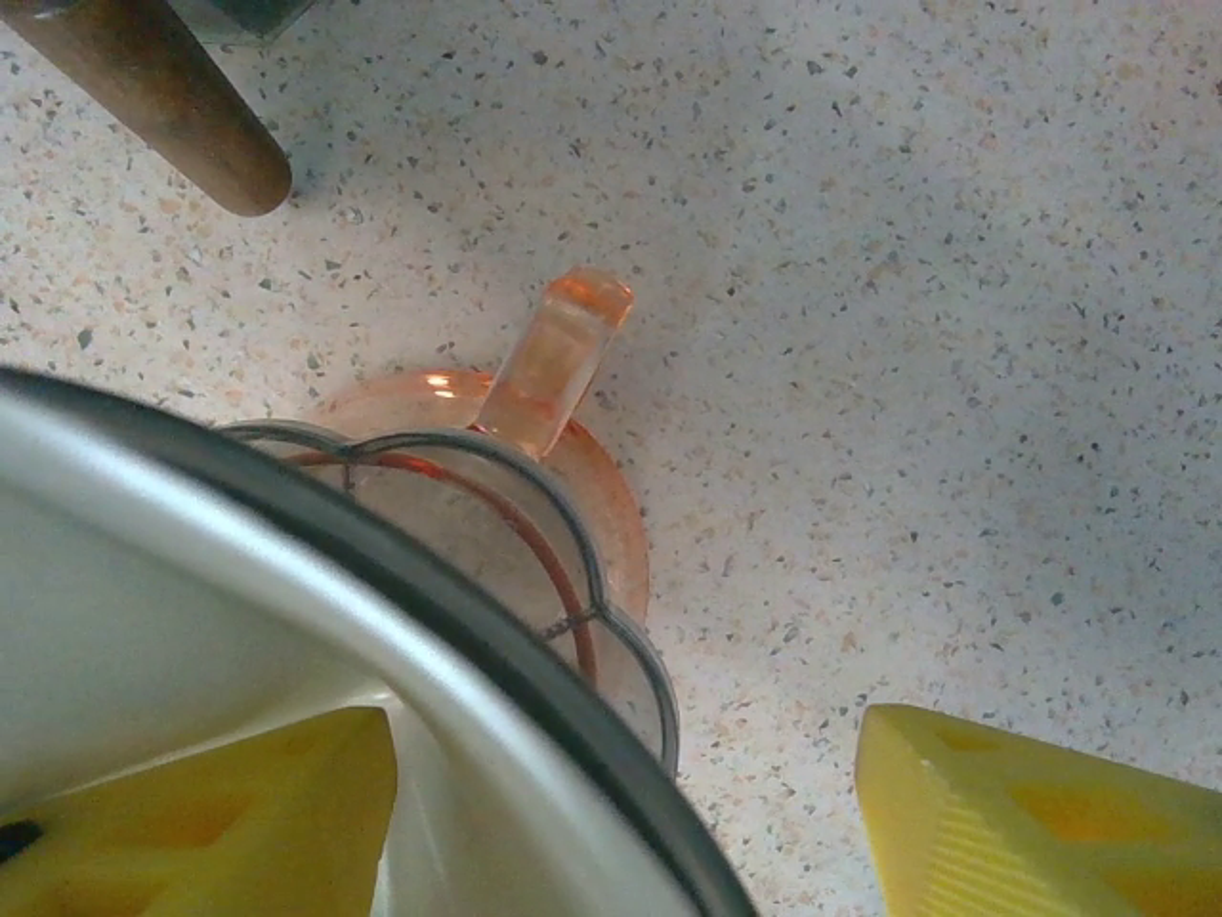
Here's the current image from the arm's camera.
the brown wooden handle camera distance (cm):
11.3
